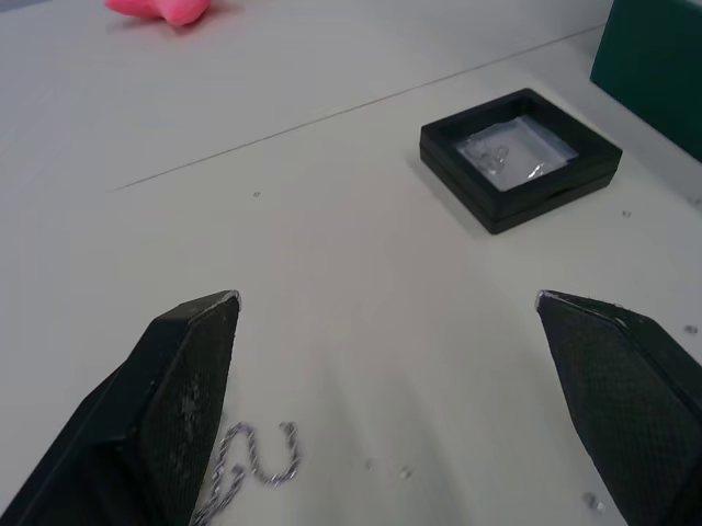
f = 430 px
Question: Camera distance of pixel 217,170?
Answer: Approx. 25.6 centimetres.

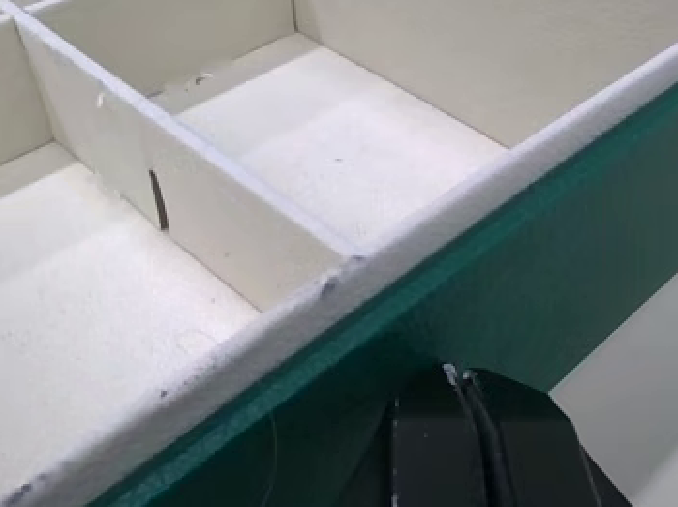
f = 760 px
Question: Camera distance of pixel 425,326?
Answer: Approx. 8.9 centimetres.

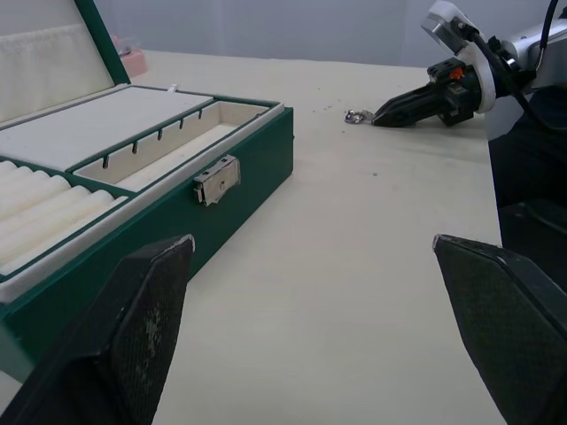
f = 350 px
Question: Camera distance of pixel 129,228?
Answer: Approx. 14.9 centimetres.

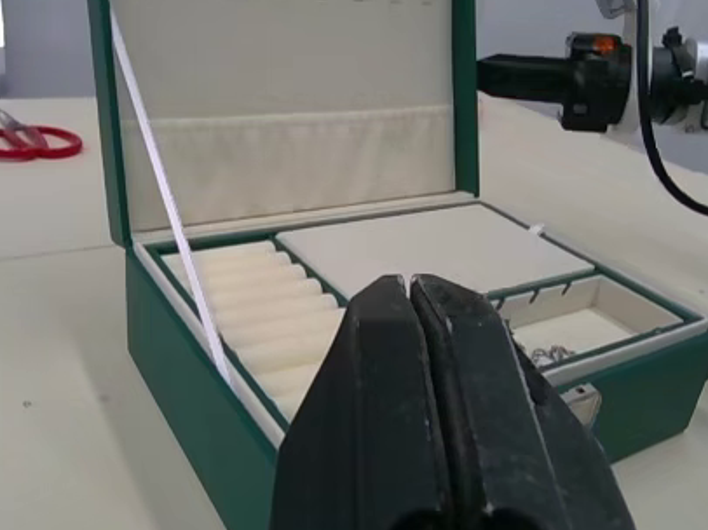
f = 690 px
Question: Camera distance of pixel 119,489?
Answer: Approx. 26.6 centimetres.

